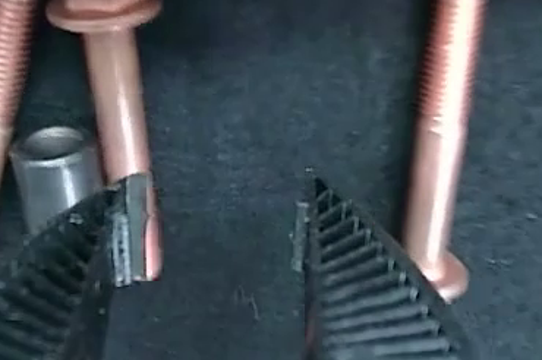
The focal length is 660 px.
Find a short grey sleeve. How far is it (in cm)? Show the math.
Location: (52, 170)
Edge pixels: (16, 185), (99, 167)
Size in the image = √((99 - 16)² + (185 - 167)²) = 85 px
Real size ≈ 1.8 cm
Distance = focal length · real size / size in the image = 660 · 1.8 / 85 = 14.0 cm
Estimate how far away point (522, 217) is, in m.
0.155
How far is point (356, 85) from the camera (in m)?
0.146
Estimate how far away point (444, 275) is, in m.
0.154
